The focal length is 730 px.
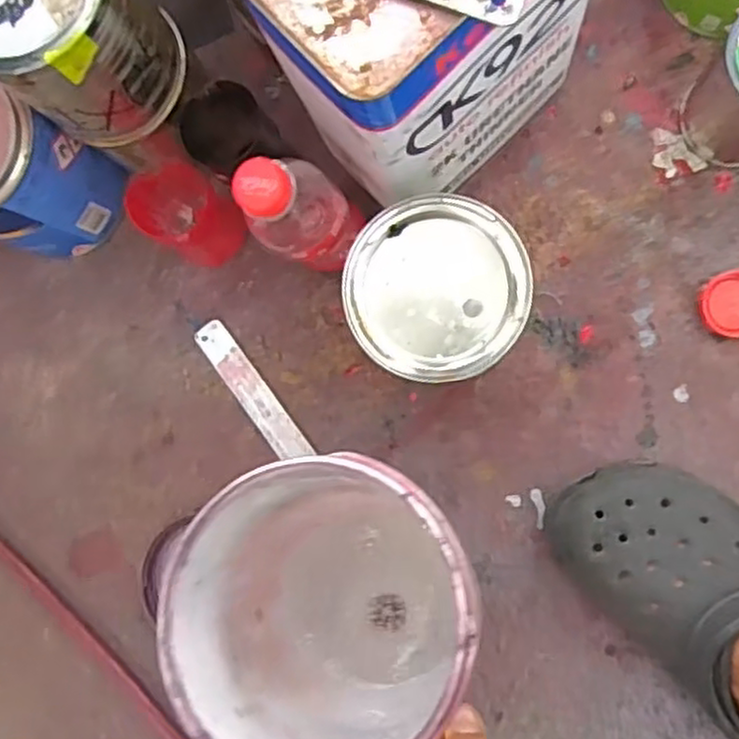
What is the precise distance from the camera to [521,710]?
0.537 meters

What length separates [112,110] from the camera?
1.422ft

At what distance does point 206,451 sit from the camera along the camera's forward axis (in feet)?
1.887

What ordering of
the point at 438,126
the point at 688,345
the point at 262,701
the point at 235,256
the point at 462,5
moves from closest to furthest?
the point at 262,701 → the point at 462,5 → the point at 438,126 → the point at 688,345 → the point at 235,256

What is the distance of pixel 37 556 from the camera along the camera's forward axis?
0.588 meters

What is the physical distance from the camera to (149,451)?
0.580m

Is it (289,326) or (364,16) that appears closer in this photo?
(364,16)

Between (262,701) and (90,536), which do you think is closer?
(262,701)

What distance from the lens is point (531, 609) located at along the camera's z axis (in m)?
0.540

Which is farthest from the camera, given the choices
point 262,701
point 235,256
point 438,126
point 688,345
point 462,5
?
point 235,256

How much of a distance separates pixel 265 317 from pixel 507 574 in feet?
0.874

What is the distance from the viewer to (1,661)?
60.0 cm

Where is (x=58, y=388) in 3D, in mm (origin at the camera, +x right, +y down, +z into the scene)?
(-253, 15, 594)

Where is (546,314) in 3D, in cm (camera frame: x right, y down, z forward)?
(13.0, -4.0, 54.0)

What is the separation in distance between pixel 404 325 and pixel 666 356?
8.53 inches

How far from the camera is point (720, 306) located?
0.518 metres

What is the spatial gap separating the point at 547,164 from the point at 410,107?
22.1cm

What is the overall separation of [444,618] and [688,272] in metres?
0.334

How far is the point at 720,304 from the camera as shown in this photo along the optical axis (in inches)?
20.40

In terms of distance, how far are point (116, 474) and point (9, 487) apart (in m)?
0.090

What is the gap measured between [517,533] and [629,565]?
0.082 m

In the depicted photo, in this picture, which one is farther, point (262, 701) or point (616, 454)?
point (616, 454)

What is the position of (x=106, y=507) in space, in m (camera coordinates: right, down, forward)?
(-0.211, 0.110, 0.587)
